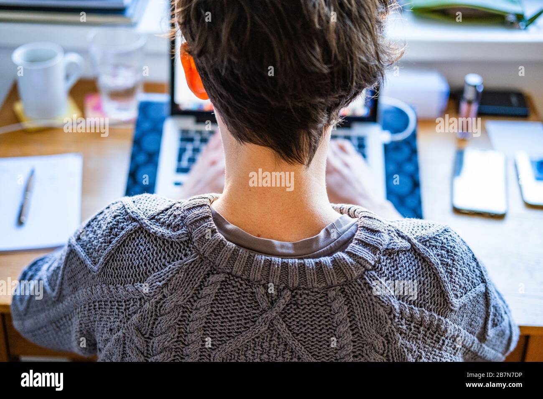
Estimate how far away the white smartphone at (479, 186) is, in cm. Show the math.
Edges: (479, 149), (479, 214)
Real span across the line of sight ~ 13.5 cm
Span in the image = 214 - 149 = 65 px
Focal length ~ 560 px
Distance = focal length * real span / span in the image = 560 * 13.5 / 65 = 116.3 cm
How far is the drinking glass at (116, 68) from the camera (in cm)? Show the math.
Edges: (118, 28), (111, 119)
Real span across the line of sight ~ 21.8 cm
Span in the image = sqrt((118 - 111)**2 + (119 - 28)**2) = 91 px
Distance = focal length * real span / span in the image = 560 * 21.8 / 91 = 134.2 cm
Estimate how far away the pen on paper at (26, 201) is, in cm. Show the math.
Edges: (33, 168), (19, 227)
Real span across the line of sight ~ 11.8 cm
Span in the image = sqrt((33 - 19)**2 + (227 - 168)**2) = 61 px
Distance = focal length * real span / span in the image = 560 * 11.8 / 61 = 108.3 cm
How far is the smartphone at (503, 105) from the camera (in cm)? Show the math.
Edges: (479, 102), (528, 105)
Real span across the line of sight ~ 11.9 cm
Span in the image = sqrt((528 - 479)**2 + (105 - 102)**2) = 49 px
Distance = focal length * real span / span in the image = 560 * 11.9 / 49 = 136.0 cm
